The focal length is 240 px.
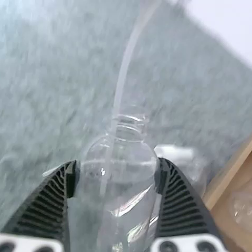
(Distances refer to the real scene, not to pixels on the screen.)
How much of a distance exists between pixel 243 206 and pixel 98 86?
0.212 metres

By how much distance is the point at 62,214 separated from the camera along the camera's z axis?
92 millimetres

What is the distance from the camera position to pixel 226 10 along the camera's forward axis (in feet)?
1.352

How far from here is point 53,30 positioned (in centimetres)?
34.3

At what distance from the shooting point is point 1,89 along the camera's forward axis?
0.841 feet

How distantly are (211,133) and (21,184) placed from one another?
21.6cm

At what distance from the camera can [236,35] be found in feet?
1.362

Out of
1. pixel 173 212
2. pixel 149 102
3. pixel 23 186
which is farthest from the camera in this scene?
pixel 149 102

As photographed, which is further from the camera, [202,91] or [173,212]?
[202,91]

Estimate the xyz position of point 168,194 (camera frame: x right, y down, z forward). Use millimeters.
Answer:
(19, 30, 103)

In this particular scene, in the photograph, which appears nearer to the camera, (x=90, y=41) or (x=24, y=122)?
(x=24, y=122)

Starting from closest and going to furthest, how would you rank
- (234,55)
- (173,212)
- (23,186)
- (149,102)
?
(173,212) → (23,186) → (149,102) → (234,55)

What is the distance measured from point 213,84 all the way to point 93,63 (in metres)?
0.181

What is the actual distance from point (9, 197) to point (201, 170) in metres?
0.181

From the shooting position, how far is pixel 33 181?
20.3 centimetres

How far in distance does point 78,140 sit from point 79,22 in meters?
0.220

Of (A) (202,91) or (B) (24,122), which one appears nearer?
(B) (24,122)

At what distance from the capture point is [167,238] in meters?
0.079

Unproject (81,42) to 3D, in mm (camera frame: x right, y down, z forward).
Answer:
(-64, -119, 341)

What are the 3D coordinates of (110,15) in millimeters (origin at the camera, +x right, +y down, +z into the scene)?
(-26, -189, 406)

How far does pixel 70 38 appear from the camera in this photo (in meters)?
0.341

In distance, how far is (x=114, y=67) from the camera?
12.75 inches

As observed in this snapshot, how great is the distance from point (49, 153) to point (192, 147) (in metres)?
0.154
